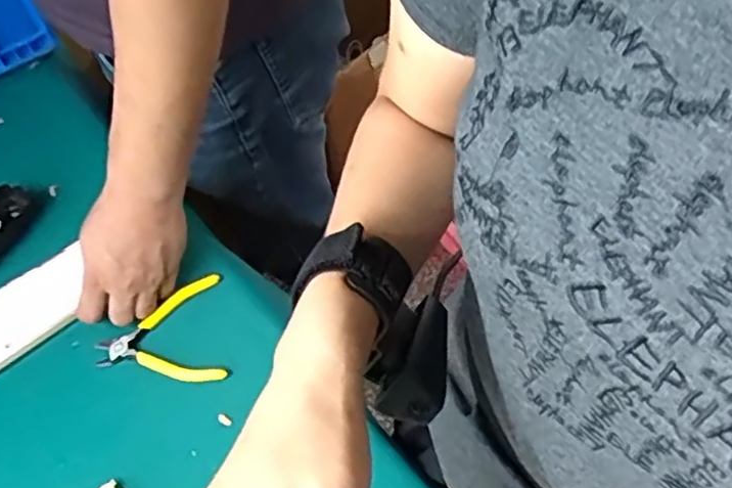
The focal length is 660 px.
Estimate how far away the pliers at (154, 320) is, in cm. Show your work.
Opposite edges: (101, 367), (220, 367)
Real span across the view ~ 11.0 cm
Span in the image = 220 - 101 = 119 px
Depth = focal length * real span / span in the image = 660 * 11.0 / 119 = 61.0 cm
